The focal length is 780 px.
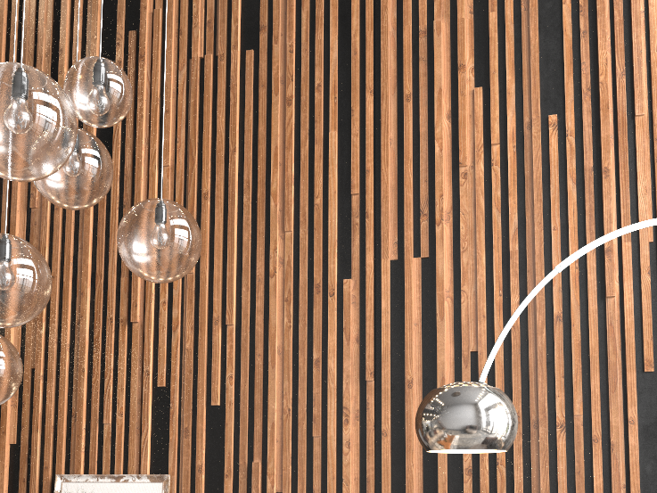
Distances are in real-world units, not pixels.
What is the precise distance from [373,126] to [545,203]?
1.04 metres

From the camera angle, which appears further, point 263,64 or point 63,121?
point 263,64

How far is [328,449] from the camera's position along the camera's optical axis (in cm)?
406

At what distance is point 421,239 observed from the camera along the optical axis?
4.30m

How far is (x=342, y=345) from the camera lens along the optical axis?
424 cm

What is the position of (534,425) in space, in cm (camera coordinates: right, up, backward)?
(104, -89, -386)

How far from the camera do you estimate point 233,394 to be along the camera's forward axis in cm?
430

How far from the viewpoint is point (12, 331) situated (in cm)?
475

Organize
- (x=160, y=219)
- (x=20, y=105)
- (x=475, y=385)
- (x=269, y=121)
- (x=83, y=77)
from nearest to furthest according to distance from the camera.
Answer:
(x=20, y=105) → (x=83, y=77) → (x=160, y=219) → (x=475, y=385) → (x=269, y=121)

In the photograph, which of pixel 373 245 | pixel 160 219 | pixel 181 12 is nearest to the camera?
pixel 160 219

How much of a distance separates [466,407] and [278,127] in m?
2.76

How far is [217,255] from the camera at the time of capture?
456cm

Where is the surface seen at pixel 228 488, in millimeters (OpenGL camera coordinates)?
(-553, -1313, -4137)

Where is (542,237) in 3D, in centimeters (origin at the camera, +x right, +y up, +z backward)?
(110, 4, -412)

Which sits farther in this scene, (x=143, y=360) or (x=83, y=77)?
(x=143, y=360)

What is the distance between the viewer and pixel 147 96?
16.4 ft

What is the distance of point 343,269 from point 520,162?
3.56ft

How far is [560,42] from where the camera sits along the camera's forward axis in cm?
445

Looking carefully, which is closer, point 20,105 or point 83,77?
point 20,105

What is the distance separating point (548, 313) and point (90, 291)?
2.66m

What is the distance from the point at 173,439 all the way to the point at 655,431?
2.56 m

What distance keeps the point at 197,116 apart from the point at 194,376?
155 cm

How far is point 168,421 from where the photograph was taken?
4.36 meters
